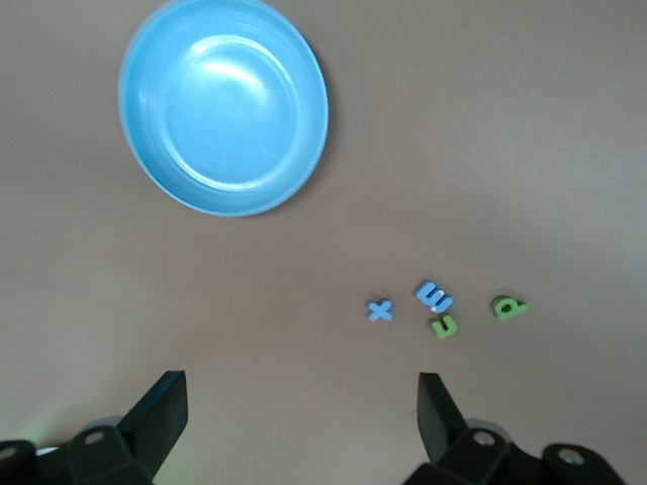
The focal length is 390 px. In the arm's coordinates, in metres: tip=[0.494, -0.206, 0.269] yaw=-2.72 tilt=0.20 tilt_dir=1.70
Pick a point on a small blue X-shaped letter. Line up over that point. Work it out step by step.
Small blue X-shaped letter: at (380, 308)
Going straight down, the gripper lands at: (331, 234)
Gap right in the picture ≈ 0.054 m
Gap up in the picture ≈ -0.085 m
Picture right, in the arm's axes = (cos(yaw), sin(yaw)) = (cos(-2.72), sin(-2.72)) = (-0.912, -0.409)
Picture up, in the arm's axes = (-sin(yaw), cos(yaw)) = (0.409, -0.912)
Move = gap right × picture right + gap up × picture up = 0.054 × (-0.912, -0.409) + (-0.085) × (0.409, -0.912) = (-0.084, 0.055) m
Goal = tip + move = (0.494, -0.206) + (-0.084, 0.055) = (0.410, -0.151) m
Distance to move = √((-0.084)² + 0.055²) = 0.100 m
Lined up to begin with (within 0.02 m)? 0.100 ≥ 0.02, so no
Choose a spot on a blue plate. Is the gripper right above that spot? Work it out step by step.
Blue plate: at (223, 100)
Going straight down, the gripper lands at: (331, 234)
Gap right in the picture ≈ -0.102 m
Gap up in the picture ≈ 0.140 m
Picture right, in the arm's axes = (cos(yaw), sin(yaw)) = (cos(-2.72), sin(-2.72)) = (-0.912, -0.409)
Picture up, in the arm's axes = (-sin(yaw), cos(yaw)) = (0.409, -0.912)
Move = gap right × picture right + gap up × picture up = -0.102 × (-0.912, -0.409) + 0.140 × (0.409, -0.912) = (0.150, -0.086) m
Goal = tip + move = (0.494, -0.206) + (0.150, -0.086) = (0.644, -0.292) m
Distance to move = √(0.150² + (-0.086)²) = 0.173 m
Lined up (within 0.02 m)? 0.173 ≥ 0.02, so no
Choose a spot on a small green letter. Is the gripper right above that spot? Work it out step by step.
Small green letter: at (506, 307)
Going straight down, the gripper lands at: (331, 234)
Gap right in the picture ≈ 0.195 m
Gap up in the picture ≈ -0.086 m
Picture right, in the arm's axes = (cos(yaw), sin(yaw)) = (cos(-2.72), sin(-2.72)) = (-0.912, -0.409)
Picture up, in the arm's axes = (-sin(yaw), cos(yaw)) = (0.409, -0.912)
Move = gap right × picture right + gap up × picture up = 0.195 × (-0.912, -0.409) + (-0.086) × (0.409, -0.912) = (-0.213, -0.001) m
Goal = tip + move = (0.494, -0.206) + (-0.213, -0.001) = (0.281, -0.207) m
Distance to move = √((-0.213)² + (-0.001)²) = 0.213 m
Lined up (within 0.02 m)? 0.213 ≥ 0.02, so no
